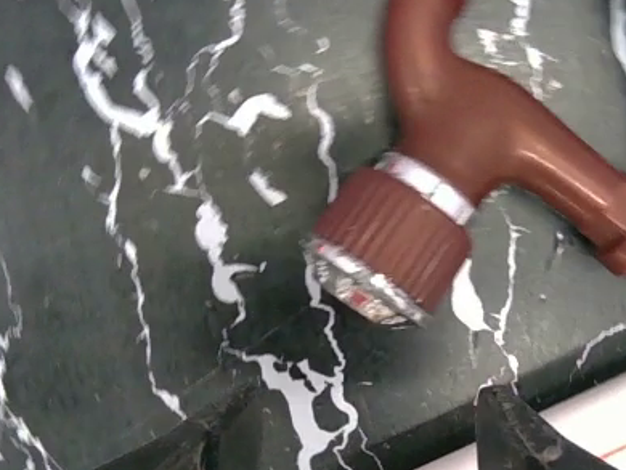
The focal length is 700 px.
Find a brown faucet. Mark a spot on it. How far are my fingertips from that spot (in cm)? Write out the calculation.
Where the fingertips would meet: pixel (365, 400), depth ≈ 14.9 cm
Brown faucet: pixel (483, 138), depth ≈ 17.1 cm
Forward = object depth − fingertip depth = 17.1 − 14.9 = 2.2 cm
Right of the fingertips ≈ 2.8 cm
Down from the fingertips ≈ -6.2 cm
Distance = √(forward² + right² + down²) = √(2.2² + 2.8² + (-6.2)²) = 7.1 cm
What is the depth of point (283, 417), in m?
0.21
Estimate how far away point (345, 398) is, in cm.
20.8
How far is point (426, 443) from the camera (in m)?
0.21
